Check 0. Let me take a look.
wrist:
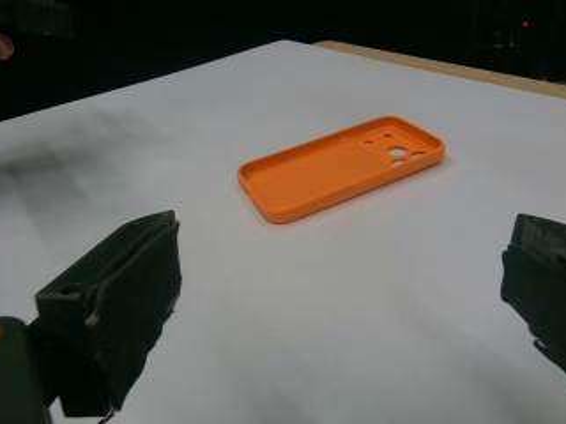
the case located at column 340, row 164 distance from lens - 30.2 centimetres.
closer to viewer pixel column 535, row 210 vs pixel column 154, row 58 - Pixel column 535, row 210.
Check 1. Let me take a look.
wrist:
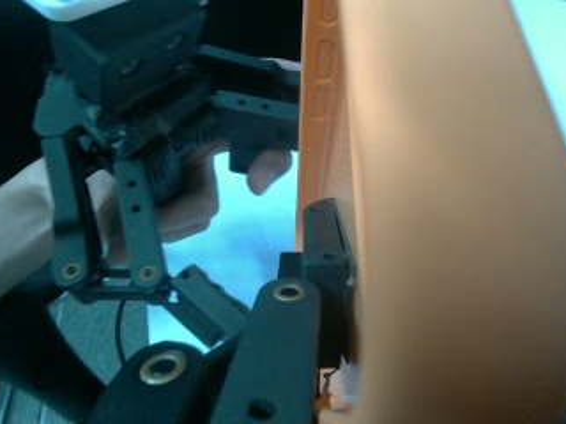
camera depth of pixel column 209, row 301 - 12.4 centimetres.
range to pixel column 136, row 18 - 11.8 centimetres.
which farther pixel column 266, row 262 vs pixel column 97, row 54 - Pixel column 266, row 262.
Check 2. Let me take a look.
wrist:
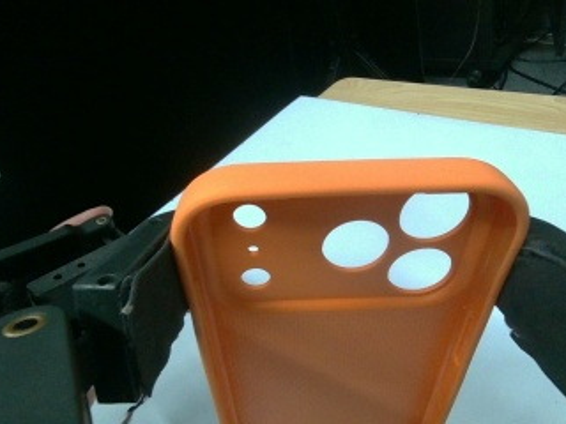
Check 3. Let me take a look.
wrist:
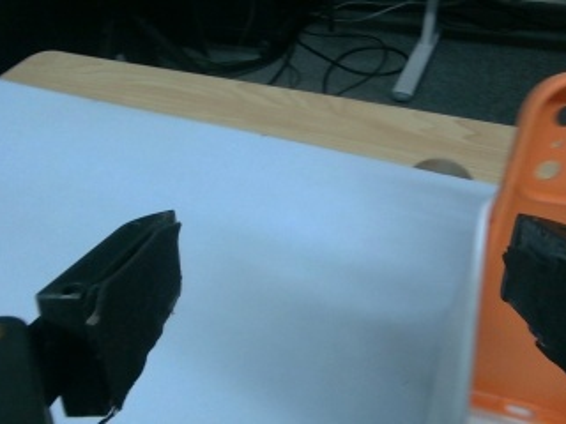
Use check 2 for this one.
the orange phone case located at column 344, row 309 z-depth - 9.3 centimetres.
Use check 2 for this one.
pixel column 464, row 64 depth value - 148.6 centimetres.
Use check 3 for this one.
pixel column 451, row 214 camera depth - 25.9 centimetres.
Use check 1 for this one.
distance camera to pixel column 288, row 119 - 16.5 centimetres.
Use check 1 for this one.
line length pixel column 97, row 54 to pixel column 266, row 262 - 20.3 centimetres.
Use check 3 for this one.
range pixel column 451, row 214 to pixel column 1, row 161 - 38.6 centimetres.
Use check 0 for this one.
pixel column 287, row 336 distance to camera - 18.7 centimetres.
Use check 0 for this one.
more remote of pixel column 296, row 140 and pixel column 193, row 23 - Pixel column 193, row 23.
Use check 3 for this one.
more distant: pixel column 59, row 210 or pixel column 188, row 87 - Pixel column 188, row 87.
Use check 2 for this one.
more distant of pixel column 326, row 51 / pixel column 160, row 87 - Pixel column 326, row 51.
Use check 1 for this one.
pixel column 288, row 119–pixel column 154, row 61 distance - 5.8 centimetres.
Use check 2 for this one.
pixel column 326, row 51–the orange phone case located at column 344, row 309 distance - 154.0 centimetres.
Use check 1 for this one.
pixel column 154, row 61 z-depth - 13.1 centimetres.
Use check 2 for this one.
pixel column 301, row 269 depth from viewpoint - 8.9 centimetres.
